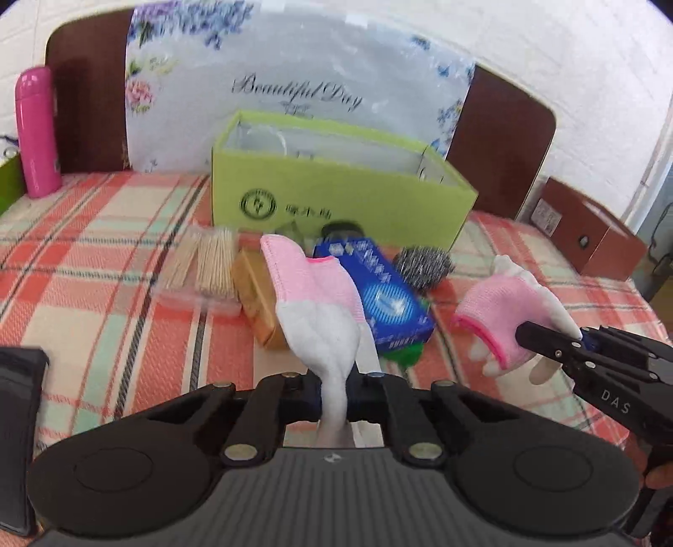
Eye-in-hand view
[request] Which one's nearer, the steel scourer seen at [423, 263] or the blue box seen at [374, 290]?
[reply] the blue box
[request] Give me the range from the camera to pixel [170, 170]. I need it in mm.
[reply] 396 mm
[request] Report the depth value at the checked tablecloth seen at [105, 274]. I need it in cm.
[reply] 23.0 cm
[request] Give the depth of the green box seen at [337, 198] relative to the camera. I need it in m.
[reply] 0.300 m
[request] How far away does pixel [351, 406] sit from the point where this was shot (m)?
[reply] 0.096 m
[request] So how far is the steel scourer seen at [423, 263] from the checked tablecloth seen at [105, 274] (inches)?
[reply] 11.8 in
